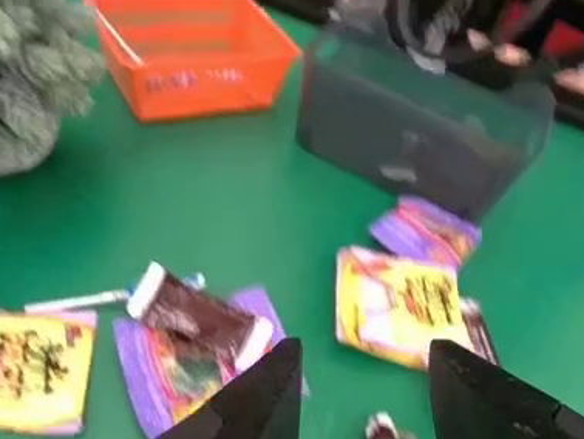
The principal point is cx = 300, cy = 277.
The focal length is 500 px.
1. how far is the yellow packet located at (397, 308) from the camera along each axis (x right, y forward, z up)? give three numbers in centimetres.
(6.1, 31.9, -2.0)
